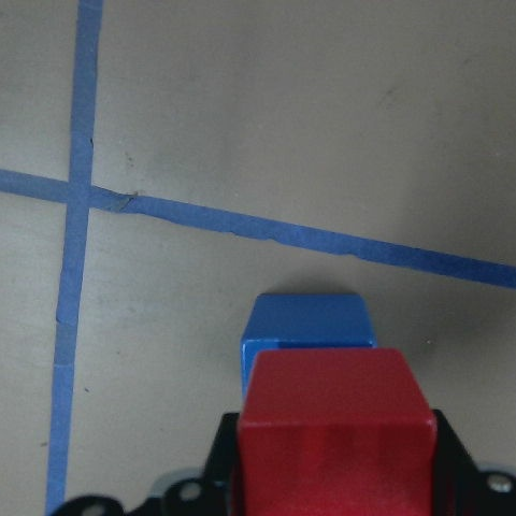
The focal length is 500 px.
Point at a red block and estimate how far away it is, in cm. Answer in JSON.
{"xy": [338, 427], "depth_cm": 12.4}
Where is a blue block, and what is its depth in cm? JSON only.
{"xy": [285, 321], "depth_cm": 19.5}
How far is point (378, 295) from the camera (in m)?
0.223
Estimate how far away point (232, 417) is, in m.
0.154
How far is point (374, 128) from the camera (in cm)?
20.5
